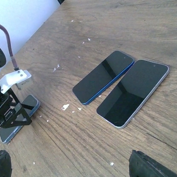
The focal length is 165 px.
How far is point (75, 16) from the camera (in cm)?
63.9
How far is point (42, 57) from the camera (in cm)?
60.4
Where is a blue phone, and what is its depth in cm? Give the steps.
Position in the image: (103, 76)
Edge pixels: (77, 98), (127, 55)
Apparent span = sqrt((127 - 77)^2 + (98 - 55)^2) = 66 px
Real span ≈ 14.8 cm
Depth = focal length * real span / apparent span = 165 * 14.8 / 66 = 37.0 cm
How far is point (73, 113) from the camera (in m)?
0.378
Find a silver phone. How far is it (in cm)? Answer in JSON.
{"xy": [132, 92], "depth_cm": 31.2}
